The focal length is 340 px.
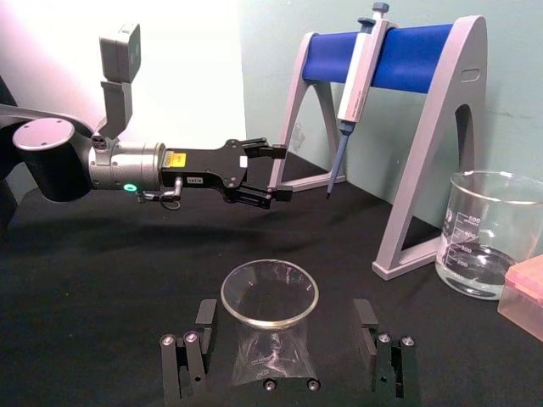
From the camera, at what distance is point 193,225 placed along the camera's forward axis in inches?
20.48

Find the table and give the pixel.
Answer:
(254, 236)

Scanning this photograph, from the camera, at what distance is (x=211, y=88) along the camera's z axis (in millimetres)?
1039

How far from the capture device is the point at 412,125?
19.86 inches

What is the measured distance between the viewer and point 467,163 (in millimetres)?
388

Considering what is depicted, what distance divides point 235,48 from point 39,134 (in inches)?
31.11

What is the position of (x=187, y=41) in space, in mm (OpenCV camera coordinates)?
(-238, -468, 959)

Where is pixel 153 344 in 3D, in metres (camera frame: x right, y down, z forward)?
(-0.107, 0.131, 0.308)

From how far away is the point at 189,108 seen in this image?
3.420ft

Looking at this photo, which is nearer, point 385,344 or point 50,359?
point 385,344

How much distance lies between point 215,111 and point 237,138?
0.119 metres

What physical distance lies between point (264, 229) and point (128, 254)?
0.191 metres

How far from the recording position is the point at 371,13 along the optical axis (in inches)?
20.89

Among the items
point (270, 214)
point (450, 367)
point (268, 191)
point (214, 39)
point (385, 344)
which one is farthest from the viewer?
point (214, 39)

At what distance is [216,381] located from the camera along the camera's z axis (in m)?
0.271

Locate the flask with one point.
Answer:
[270, 349]

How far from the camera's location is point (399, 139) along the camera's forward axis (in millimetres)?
534

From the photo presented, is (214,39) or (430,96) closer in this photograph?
(430,96)

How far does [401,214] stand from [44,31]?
0.964m
